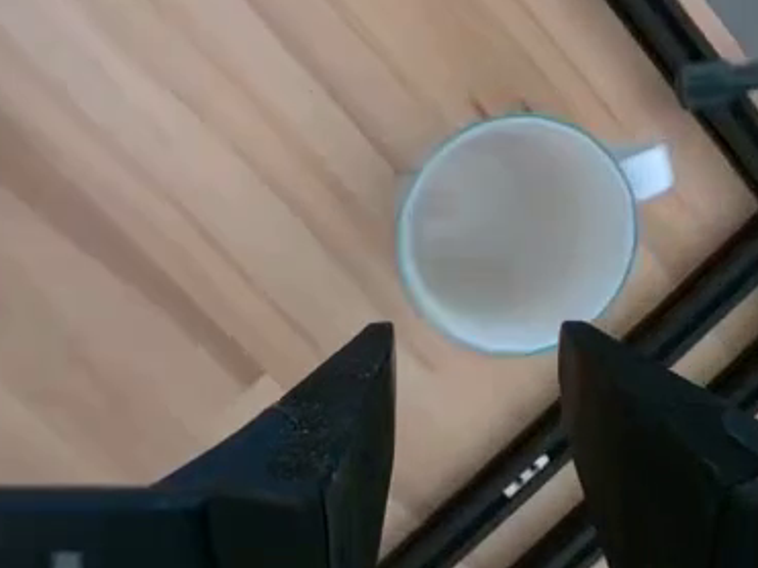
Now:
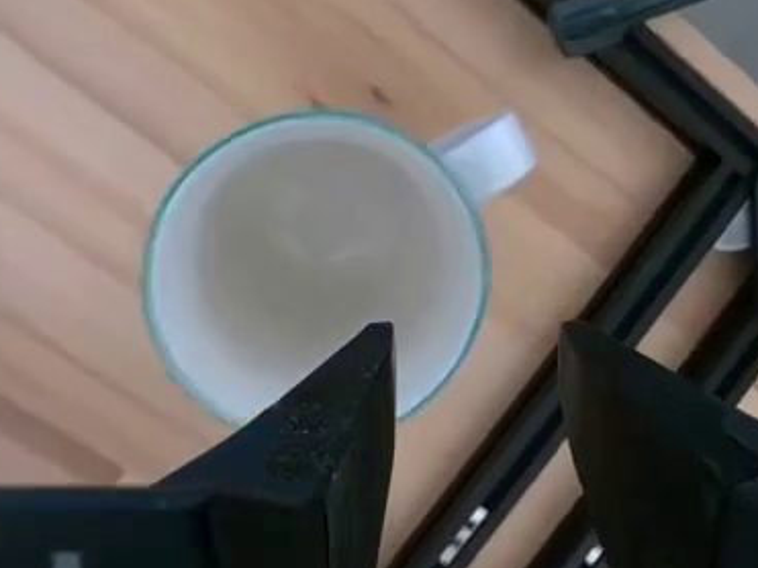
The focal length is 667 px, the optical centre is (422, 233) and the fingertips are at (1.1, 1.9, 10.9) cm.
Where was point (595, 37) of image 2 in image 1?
[709, 98]
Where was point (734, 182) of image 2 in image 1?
out of view
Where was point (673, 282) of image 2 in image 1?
[727, 304]
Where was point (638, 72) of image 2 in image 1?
[735, 131]
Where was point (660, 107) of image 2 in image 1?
[745, 161]
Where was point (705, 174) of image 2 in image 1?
out of view
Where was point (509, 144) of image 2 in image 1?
[660, 166]
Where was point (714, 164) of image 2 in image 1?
out of view
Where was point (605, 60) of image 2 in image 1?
[710, 117]
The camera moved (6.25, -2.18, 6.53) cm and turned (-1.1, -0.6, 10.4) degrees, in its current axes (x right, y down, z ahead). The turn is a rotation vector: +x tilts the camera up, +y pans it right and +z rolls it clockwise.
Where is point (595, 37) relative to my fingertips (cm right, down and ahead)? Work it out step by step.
Match in image 1: (709, 98)
Lens distortion: small
Corrected for the turn = (709, 98) rotated by (1.1, 0.6, -10.4) degrees = (688, 33)
Shift in x = 688 − 595 = 93 px
Pixels from centre = 688 − 422 = 266 px
Depth = (focal length × move right − pixels from centre × move ahead) / shift = (667 × 6.25 − 266 × 6.53) / 93 = (4168.75 − 1736.98) / 93 = 2431.77 / 93 = 26.1 cm
Right of the camera = (x − centre x) × depth / focal length = (595 − 422) × 26.1 / 667 = 6.8 cm
Down from the camera = (y − centre y) × depth / focal length = (37 − 233) × 26.1 / 667 = -7.7 cm
From the fingertips = (right, down, depth) − fingertips = (6.8, -7.7, 26.1) − (1.1, 1.9, 10.9) = (5.7, -9.6, 15.2) cm
Between the fingers? no
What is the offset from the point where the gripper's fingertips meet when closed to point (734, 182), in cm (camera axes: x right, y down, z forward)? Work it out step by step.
Match in image 1: out of view, so can't triangulate
Depth by eye ≈ 28.7 cm
Right of the camera = (x − centre x) × depth / focal length = (734 − 422) × 28.7 / 667 = 13.4 cm
Down from the camera = (y − centre y) × depth / focal length = (182 − 233) × 28.7 / 667 = -2.2 cm
From the fingertips = (right, down, depth) − fingertips = (13.4, -2.2, 28.7) − (1.1, 1.9, 10.9) = (12.3, -4.1, 17.8) cm
Between the fingers? no
